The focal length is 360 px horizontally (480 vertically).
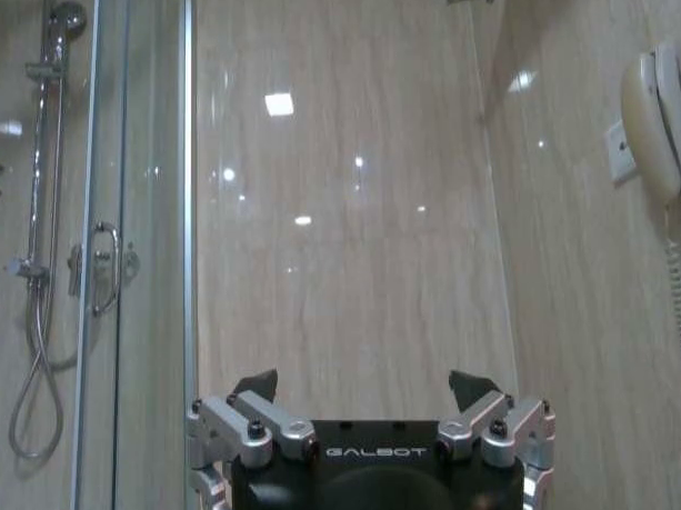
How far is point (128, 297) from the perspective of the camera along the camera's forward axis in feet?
3.94

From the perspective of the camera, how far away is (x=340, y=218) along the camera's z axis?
1279 mm

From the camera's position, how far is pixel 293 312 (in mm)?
1218

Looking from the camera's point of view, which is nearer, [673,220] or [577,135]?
[673,220]

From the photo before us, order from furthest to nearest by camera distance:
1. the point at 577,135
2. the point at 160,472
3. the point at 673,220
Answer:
the point at 160,472 → the point at 577,135 → the point at 673,220

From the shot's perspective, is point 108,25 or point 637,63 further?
point 108,25

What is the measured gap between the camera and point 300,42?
1387mm

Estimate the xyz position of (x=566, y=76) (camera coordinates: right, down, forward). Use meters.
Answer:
(0.569, -0.338, 0.901)

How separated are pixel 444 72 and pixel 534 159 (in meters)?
0.49

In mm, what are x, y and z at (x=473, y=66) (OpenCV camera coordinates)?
(520, -551, 1400)

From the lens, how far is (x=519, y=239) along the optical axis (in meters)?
1.15

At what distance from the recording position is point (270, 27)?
1.39 metres

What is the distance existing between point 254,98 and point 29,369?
0.99m

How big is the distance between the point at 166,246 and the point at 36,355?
469 mm

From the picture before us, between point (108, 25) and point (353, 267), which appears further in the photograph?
point (353, 267)

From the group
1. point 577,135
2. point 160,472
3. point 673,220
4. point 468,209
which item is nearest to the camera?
point 673,220

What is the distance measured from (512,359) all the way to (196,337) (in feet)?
3.48

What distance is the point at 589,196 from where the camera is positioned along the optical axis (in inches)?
32.90

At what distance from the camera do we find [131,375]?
1.16m

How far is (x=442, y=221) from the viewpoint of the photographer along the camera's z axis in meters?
1.29

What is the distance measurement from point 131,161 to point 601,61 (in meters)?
1.36

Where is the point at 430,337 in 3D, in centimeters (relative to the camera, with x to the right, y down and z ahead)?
(30.7, 20.9, 122.0)

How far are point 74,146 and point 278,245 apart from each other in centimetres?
77.5
